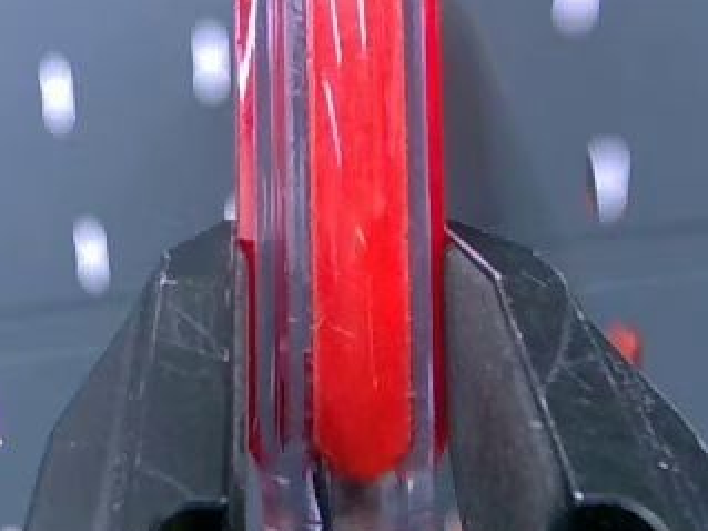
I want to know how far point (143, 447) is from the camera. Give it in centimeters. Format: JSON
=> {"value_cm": 6}
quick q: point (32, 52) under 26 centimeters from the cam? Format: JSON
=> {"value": true}
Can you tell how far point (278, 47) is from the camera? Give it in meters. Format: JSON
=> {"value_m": 0.09}
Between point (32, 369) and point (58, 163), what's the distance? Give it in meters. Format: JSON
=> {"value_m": 0.03}
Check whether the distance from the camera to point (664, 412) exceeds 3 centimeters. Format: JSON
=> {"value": true}
